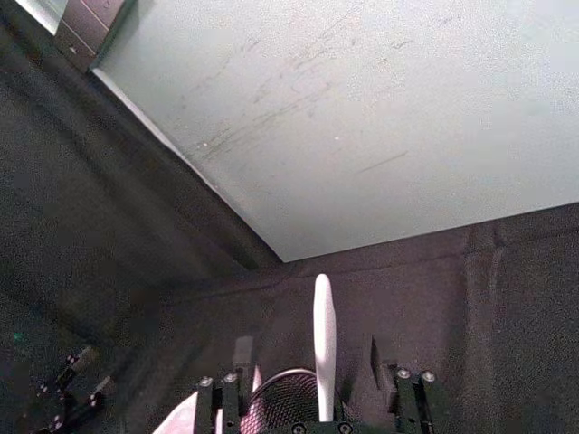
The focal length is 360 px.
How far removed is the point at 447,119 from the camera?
61.8 cm

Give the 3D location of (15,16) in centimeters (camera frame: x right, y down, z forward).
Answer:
(-58.8, -43.3, 76.3)

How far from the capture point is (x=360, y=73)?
2.032ft

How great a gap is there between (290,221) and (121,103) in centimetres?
52.1

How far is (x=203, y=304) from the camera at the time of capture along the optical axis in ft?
2.127

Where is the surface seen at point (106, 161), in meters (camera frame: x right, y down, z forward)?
(-0.453, -0.140, 0.878)

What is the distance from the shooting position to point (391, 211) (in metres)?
0.817

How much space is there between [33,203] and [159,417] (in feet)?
1.965

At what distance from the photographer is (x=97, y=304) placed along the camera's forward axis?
0.889 metres

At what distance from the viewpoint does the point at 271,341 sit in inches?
17.68

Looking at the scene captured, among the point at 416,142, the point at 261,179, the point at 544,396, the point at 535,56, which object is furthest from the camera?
the point at 261,179

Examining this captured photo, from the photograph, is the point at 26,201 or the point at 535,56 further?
the point at 26,201

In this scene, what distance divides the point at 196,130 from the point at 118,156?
0.210 meters

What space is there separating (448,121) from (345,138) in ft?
0.641

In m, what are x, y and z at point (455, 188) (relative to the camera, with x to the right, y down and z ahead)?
(0.333, -0.058, 0.710)

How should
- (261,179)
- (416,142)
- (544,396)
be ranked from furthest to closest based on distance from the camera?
(261,179) > (416,142) > (544,396)

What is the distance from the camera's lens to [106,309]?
35.53 inches

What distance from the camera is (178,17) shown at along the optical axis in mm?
671

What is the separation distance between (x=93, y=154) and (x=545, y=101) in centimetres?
92.8

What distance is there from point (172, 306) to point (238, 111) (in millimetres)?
439

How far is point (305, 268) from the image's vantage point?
51.7 centimetres

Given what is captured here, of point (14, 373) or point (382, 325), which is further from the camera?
point (14, 373)

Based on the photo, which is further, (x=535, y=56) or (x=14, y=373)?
(x=14, y=373)
